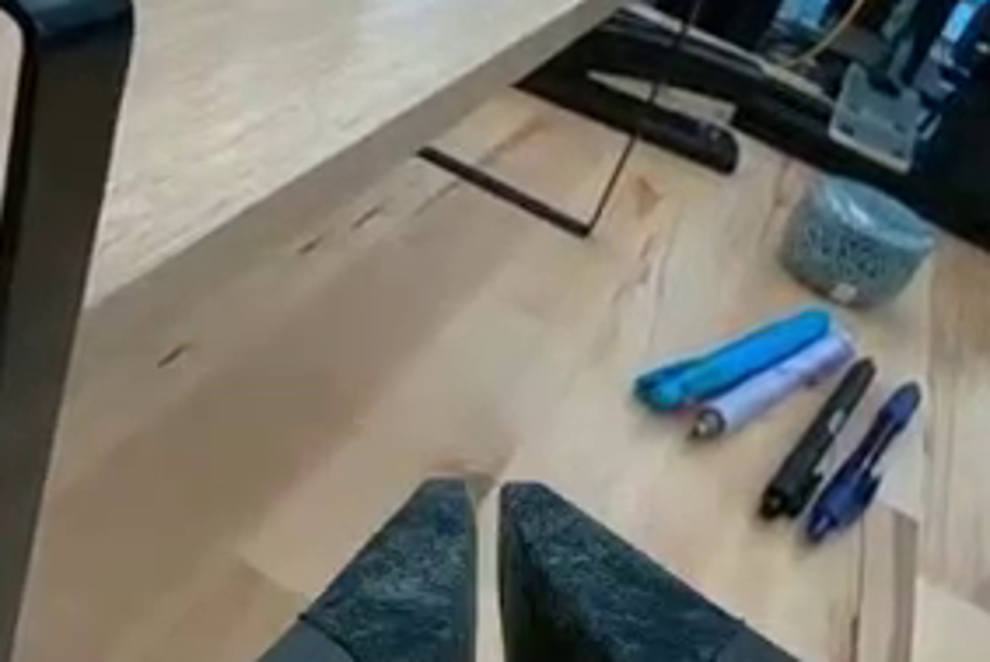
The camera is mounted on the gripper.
Prompt: Assuming grippers parked at each side edge of the image and the closer one picks things up, will the left gripper pick up the pale purple pen seen at x=827, y=355?
Response: no

Prompt: If the robot must leave behind whichever item appears nearer the top of the photo, which of the dark pen seen at x=788, y=488 or the pale purple pen seen at x=827, y=355 does it take?
Response: the dark pen

